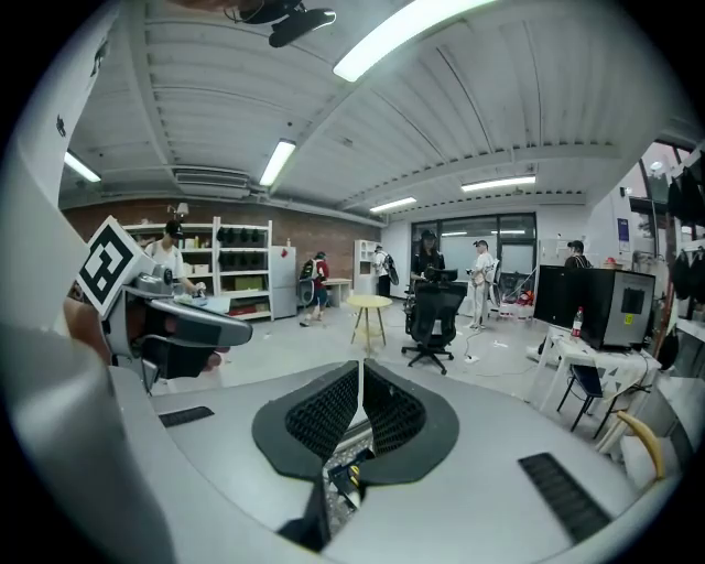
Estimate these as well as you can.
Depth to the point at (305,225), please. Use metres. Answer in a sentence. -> The point at (305,225) appears at a camera distance of 3.93 meters.
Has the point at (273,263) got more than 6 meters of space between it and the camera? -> no
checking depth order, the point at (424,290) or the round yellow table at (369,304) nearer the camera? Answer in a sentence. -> Of the two, the point at (424,290) and the round yellow table at (369,304), the one nearest the camera is the point at (424,290).
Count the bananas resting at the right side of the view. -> One banana
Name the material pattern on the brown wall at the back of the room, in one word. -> Brick
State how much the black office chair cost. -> The photo can't show what the chair cost, so I can't tell.
